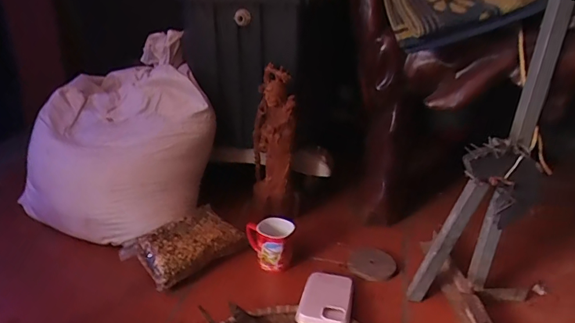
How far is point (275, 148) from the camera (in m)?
0.98
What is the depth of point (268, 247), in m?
0.88
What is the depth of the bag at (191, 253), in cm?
92.5
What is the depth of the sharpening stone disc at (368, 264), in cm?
93.8
